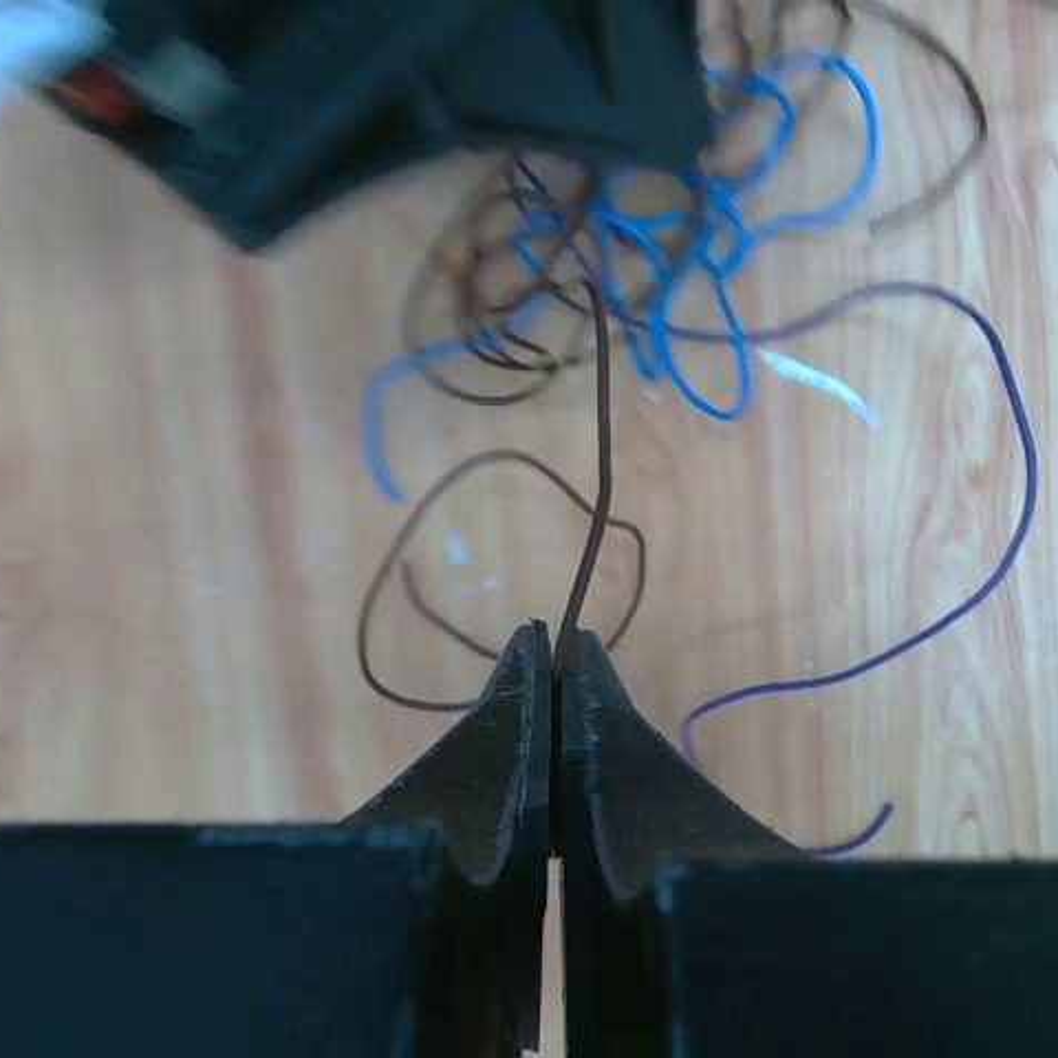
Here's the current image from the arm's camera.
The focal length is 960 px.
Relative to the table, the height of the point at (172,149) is 12.7cm.
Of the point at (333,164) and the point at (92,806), the point at (333,164) is higher.
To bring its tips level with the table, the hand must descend 10.9cm.
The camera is 25.2cm above the table.
